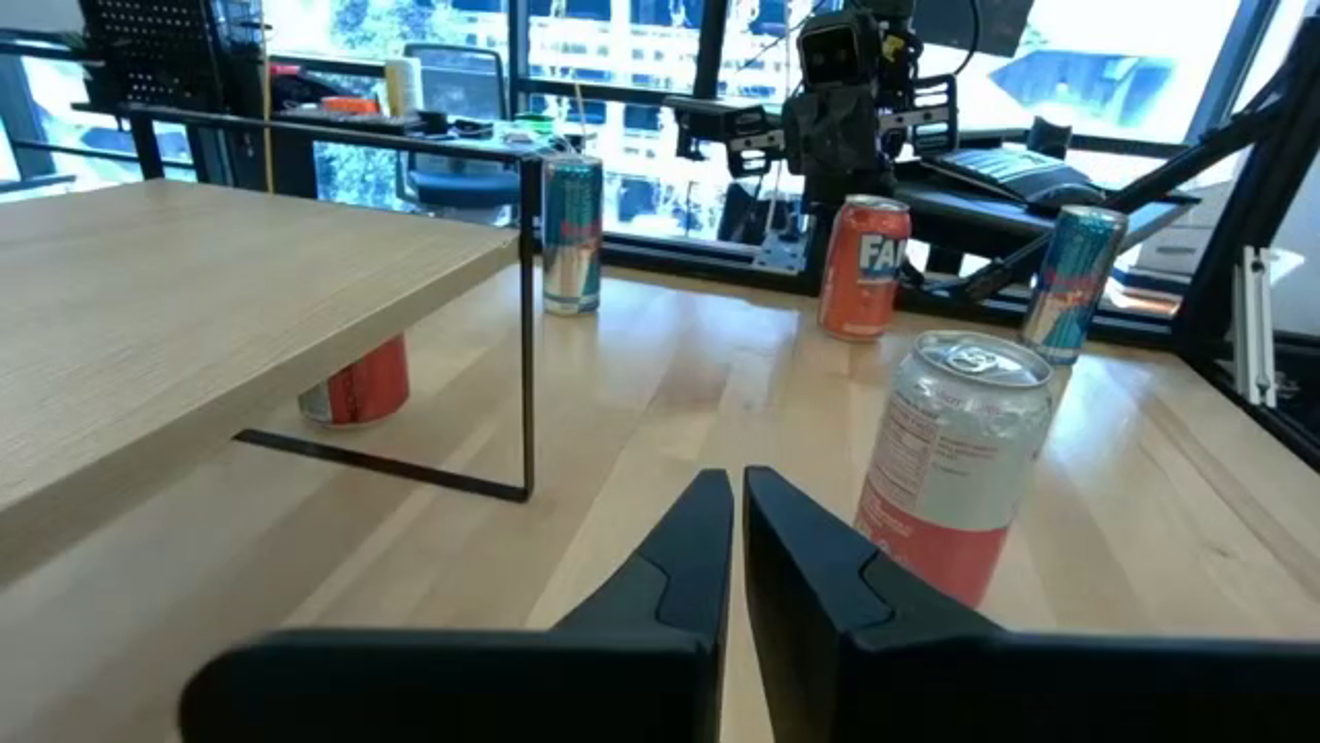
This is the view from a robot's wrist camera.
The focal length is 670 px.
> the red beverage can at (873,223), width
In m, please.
Somewhere near 0.060 meters.
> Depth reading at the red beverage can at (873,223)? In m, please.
Roughly 0.563 meters.
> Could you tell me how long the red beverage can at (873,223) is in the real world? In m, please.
I'd guess 0.127 meters.
